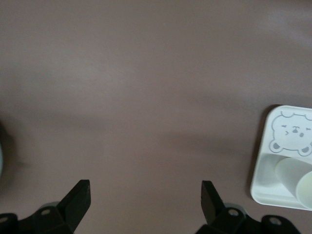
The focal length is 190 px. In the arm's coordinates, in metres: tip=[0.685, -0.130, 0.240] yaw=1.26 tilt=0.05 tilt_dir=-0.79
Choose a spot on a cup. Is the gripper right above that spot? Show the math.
Cup: at (288, 172)
Where the gripper would land: (155, 133)
Error right in the picture: about 0.260 m
Error up in the picture: about -0.070 m
Picture right, in the arm's axes = (cos(yaw), sin(yaw)) = (cos(1.26), sin(1.26)) = (0.306, 0.952)
Picture up, in the arm's axes = (-sin(yaw), cos(yaw)) = (-0.952, 0.306)
Move = error right * picture right + error up * picture up = 0.260 * (0.306, 0.952) + (-0.070) * (-0.952, 0.306) = (0.146, 0.226) m
Goal = tip + move = (0.685, -0.130) + (0.146, 0.226) = (0.831, 0.096) m
Distance to move = sqrt(0.146^2 + 0.226^2) = 0.269 m
Lined up (within 0.02 m)? 0.269 >= 0.02, so no
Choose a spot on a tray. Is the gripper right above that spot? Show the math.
Tray: at (262, 181)
Where the gripper would land: (155, 133)
Error right in the picture: about 0.235 m
Error up in the picture: about -0.111 m
Picture right, in the arm's axes = (cos(yaw), sin(yaw)) = (cos(1.26), sin(1.26)) = (0.306, 0.952)
Picture up, in the arm's axes = (-sin(yaw), cos(yaw)) = (-0.952, 0.306)
Move = error right * picture right + error up * picture up = 0.235 * (0.306, 0.952) + (-0.111) * (-0.952, 0.306) = (0.178, 0.190) m
Goal = tip + move = (0.685, -0.130) + (0.178, 0.190) = (0.863, 0.060) m
Distance to move = sqrt(0.178^2 + 0.190^2) = 0.260 m
Lined up (within 0.02 m)? 0.260 >= 0.02, so no
